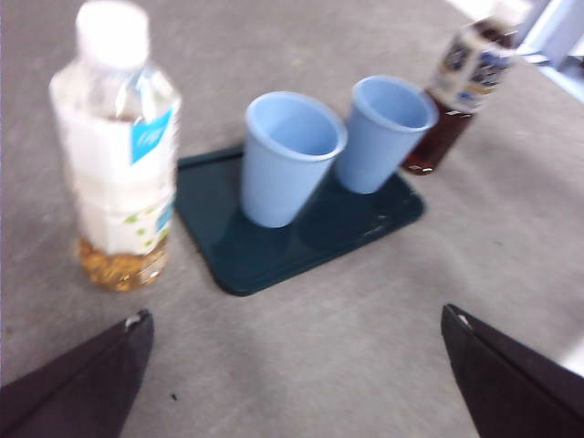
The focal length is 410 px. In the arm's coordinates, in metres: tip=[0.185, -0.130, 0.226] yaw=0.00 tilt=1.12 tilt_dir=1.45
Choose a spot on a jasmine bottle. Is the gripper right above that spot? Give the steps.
Jasmine bottle: at (114, 156)
Where the gripper would land: below the image
Gap right in the image ≈ -0.087 m
Gap up in the image ≈ 0.110 m
Image right, in the arm's axes = (cos(yaw), sin(yaw)) = (cos(0.00), sin(0.00)) = (1.000, 0.000)
Image up, in the arm's axes = (-sin(yaw), cos(yaw)) = (0.000, 1.000)
Move = gap right × image right + gap up × image up = -0.087 × (1.000, 0.000) + 0.110 × (0.000, 1.000) = (-0.087, 0.110) m
New position = tip + move = (0.185, -0.130) + (-0.087, 0.110) = (0.098, -0.020) m
Length of the move = √((-0.087)² + 0.110²) = 0.140 m
Lined up (within 0.02 m)? 0.140 ≥ 0.02, so no
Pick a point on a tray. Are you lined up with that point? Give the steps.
Tray: at (264, 264)
Where the gripper would land: below the image
Gap right in the image ≈ 0.015 m
Gap up in the image ≈ 0.167 m
Image right, in the arm's axes = (cos(yaw), sin(yaw)) = (cos(0.00), sin(0.00)) = (1.000, 0.000)
Image up, in the arm's axes = (-sin(yaw), cos(yaw)) = (0.000, 1.000)
Move = gap right × image right + gap up × image up = 0.015 × (1.000, 0.000) + 0.167 × (0.000, 1.000) = (0.015, 0.167) m
New position = tip + move = (0.185, -0.130) + (0.015, 0.167) = (0.200, 0.037) m
Length of the move = √(0.015² + 0.167²) = 0.168 m
Lined up (within 0.02 m)? 0.168 ≥ 0.02, so no
